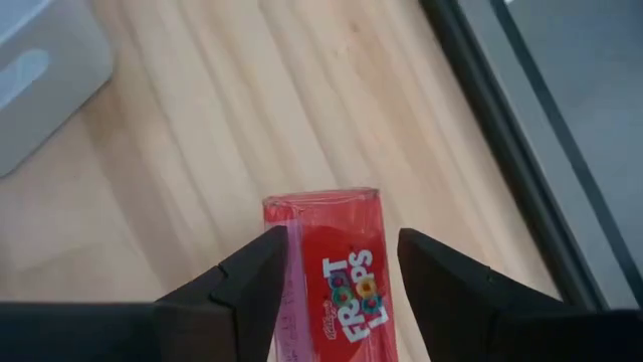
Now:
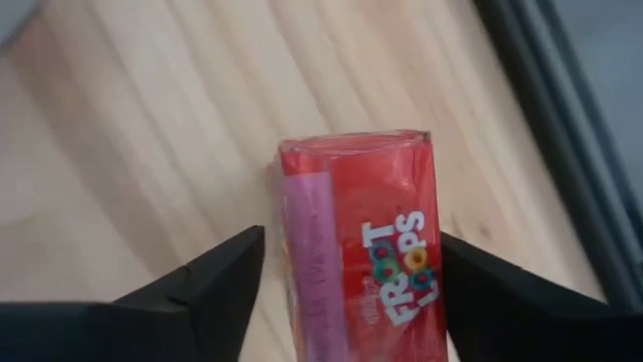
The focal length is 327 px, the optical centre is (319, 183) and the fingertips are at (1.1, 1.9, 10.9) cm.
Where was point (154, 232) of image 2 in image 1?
[175, 258]
